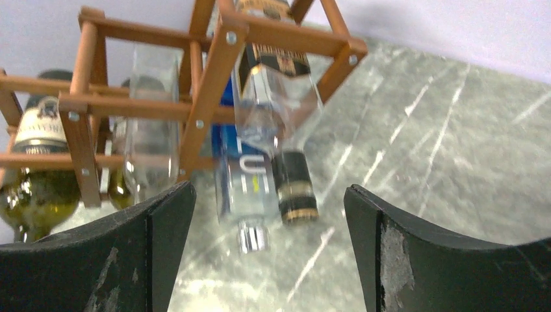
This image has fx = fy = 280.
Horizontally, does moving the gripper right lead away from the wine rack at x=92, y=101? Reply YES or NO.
YES.
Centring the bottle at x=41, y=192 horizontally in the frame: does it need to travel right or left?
Right.
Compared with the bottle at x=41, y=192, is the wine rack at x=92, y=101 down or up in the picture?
Up.
